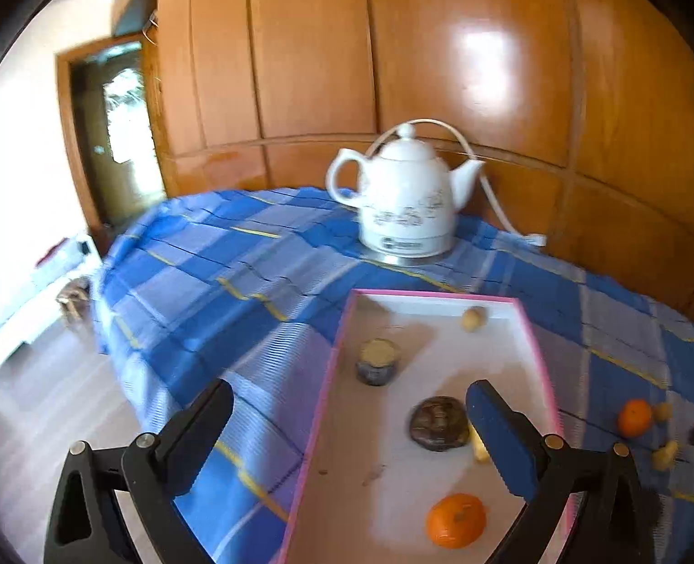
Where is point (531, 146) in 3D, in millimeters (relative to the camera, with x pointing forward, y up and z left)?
(359, 237, -312)

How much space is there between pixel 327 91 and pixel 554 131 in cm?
47.2

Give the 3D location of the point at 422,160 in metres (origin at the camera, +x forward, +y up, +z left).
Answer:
(0.342, 0.164, -0.100)

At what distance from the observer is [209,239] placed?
54.5 centimetres

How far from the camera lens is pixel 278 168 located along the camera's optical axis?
74.5cm

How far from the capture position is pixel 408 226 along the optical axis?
364 millimetres

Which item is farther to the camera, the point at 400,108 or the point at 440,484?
the point at 400,108

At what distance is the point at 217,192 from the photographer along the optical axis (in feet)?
2.57

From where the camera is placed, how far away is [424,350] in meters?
0.26

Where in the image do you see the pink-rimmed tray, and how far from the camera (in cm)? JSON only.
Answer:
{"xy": [337, 345], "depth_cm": 23.8}

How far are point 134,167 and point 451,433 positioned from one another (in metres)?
4.42

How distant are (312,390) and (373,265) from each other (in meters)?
0.22

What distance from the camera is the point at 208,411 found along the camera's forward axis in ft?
0.26

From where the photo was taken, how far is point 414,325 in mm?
290

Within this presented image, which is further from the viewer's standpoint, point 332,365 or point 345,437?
point 332,365

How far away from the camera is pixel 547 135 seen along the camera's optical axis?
1.080 feet

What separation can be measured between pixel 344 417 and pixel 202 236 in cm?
53.1

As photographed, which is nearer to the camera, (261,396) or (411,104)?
(261,396)
